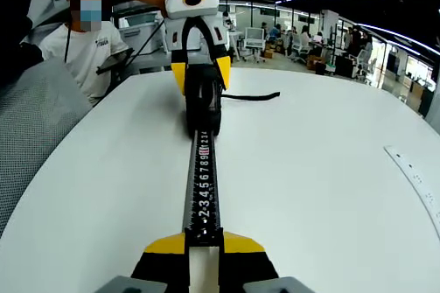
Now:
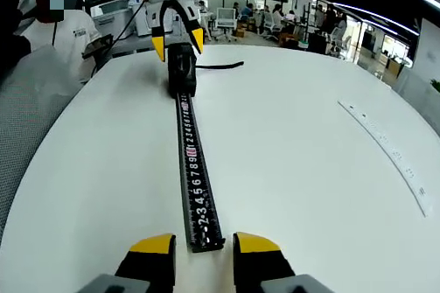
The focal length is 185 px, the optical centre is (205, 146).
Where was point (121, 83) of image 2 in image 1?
[135, 108]
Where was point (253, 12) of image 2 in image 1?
[281, 33]
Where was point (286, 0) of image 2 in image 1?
[313, 21]
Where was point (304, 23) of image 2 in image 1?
[332, 45]
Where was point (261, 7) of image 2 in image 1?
[289, 28]
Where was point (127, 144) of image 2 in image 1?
[127, 200]
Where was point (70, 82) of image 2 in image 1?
[80, 101]
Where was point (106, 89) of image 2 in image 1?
[117, 114]
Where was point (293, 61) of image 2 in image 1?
[330, 91]
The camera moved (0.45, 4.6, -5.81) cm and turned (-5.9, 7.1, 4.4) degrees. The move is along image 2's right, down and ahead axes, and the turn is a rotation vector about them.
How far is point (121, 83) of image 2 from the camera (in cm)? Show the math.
Match in image 1: (135, 108)
Lens distortion: too large to triangulate
Estimated depth ~ 37.1 cm
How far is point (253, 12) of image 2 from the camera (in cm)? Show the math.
Match in image 1: (281, 33)
Lens distortion: too large to triangulate
Estimated depth ~ 449.7 cm
